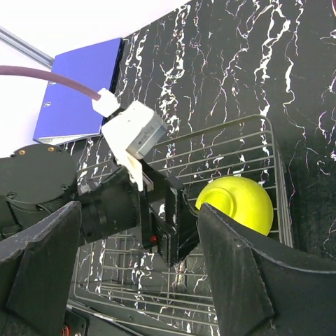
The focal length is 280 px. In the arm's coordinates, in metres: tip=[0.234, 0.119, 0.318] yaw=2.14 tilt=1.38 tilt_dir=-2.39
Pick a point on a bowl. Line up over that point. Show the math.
Bowl: at (242, 203)
Where the gripper would land: (299, 258)
Gap right in the image ≈ -0.031 m
Gap up in the image ≈ 0.064 m
Image right, in the arm's axes = (cos(yaw), sin(yaw)) = (cos(2.14), sin(2.14)) = (-0.539, 0.842)
Image up, in the arm's axes = (-sin(yaw), cos(yaw)) = (-0.842, -0.539)
Move = gap right × image right + gap up × image up = -0.031 × (-0.539, 0.842) + 0.064 × (-0.842, -0.539) = (-0.037, -0.061) m
New position = tip + move = (0.234, 0.119) + (-0.037, -0.061) = (0.197, 0.058) m
Distance to move = √((-0.037)² + (-0.061)²) = 0.071 m
Lined up already (within 0.02 m)? 0.071 ≥ 0.02, so no
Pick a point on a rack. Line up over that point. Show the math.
Rack: at (228, 150)
Where the gripper would land: (299, 258)
Gap right in the image ≈ -0.070 m
Gap up in the image ≈ 0.186 m
Image right, in the arm's axes = (cos(yaw), sin(yaw)) = (cos(2.14), sin(2.14)) = (-0.539, 0.842)
Image up, in the arm's axes = (-sin(yaw), cos(yaw)) = (-0.842, -0.539)
Move = gap right × image right + gap up × image up = -0.070 × (-0.539, 0.842) + 0.186 × (-0.842, -0.539) = (-0.119, -0.159) m
New position = tip + move = (0.234, 0.119) + (-0.119, -0.159) = (0.115, -0.040) m
Distance to move = √((-0.119)² + (-0.159)²) = 0.199 m
Lined up already (within 0.02 m)? 0.199 ≥ 0.02, so no
